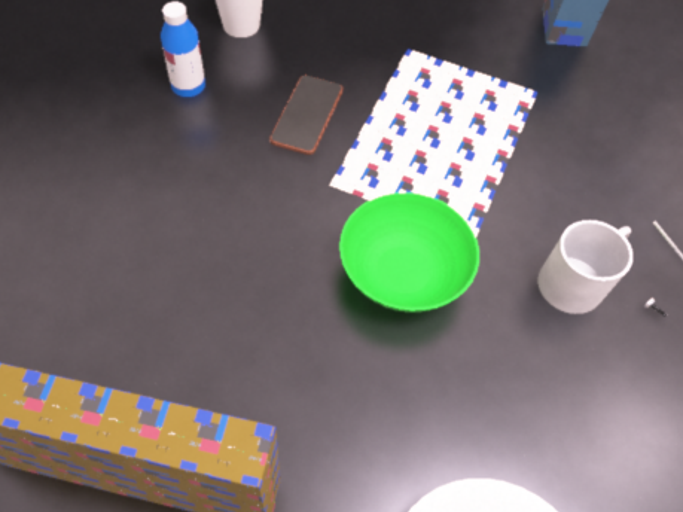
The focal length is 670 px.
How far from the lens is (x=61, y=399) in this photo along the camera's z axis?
54.7 centimetres

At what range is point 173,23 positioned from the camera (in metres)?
0.910

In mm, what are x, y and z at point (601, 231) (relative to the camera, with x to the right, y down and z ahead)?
(311, -28, 833)

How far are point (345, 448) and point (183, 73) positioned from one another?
580 mm

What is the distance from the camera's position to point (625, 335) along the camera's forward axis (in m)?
0.843

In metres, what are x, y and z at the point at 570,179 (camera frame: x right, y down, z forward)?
(0.317, -0.106, 0.967)

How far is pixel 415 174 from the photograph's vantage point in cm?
95.6

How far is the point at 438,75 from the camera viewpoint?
1.061 m

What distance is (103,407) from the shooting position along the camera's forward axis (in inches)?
21.49

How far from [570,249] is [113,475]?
0.608 meters

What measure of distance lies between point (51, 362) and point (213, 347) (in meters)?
0.194

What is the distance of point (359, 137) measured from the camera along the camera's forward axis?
986mm

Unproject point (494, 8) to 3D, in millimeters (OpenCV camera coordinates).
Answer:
(249, -407, 1149)

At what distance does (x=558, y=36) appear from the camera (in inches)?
43.18

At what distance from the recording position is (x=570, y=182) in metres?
0.965
